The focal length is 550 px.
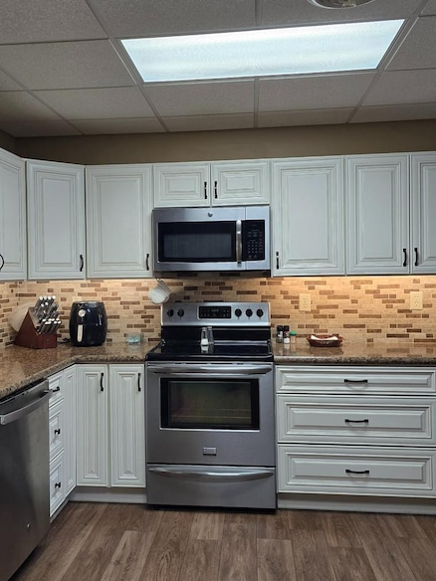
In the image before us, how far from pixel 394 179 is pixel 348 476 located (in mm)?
1839

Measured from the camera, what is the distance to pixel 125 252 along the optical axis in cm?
366

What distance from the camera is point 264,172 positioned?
3.60 metres

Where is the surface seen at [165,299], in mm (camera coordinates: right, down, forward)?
(-365, 64, 3781)

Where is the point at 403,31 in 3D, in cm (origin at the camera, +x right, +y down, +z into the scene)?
(79, -110, 234)

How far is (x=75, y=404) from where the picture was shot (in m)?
3.31

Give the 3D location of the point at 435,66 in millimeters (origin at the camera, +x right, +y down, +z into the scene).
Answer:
(1081, -1120, 2758)

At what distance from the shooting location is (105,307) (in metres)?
3.91

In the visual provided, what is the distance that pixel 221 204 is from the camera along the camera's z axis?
12.0ft

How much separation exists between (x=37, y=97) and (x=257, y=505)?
268cm

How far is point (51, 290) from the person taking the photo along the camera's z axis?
3971 millimetres

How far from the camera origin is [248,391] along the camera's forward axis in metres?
3.27

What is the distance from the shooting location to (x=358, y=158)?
3.53m

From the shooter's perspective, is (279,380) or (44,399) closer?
(44,399)

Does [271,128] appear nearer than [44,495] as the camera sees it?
No

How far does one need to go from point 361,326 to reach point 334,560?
160 cm

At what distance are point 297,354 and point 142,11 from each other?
2.07 meters

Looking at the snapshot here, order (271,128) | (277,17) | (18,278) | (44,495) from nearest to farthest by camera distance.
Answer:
(277,17)
(44,495)
(18,278)
(271,128)

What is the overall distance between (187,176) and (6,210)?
120cm

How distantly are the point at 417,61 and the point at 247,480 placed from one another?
2.42 m

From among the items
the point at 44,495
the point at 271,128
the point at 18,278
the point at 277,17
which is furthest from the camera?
the point at 271,128

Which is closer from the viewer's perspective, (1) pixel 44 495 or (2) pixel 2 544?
(2) pixel 2 544

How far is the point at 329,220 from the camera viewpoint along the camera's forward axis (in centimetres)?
356
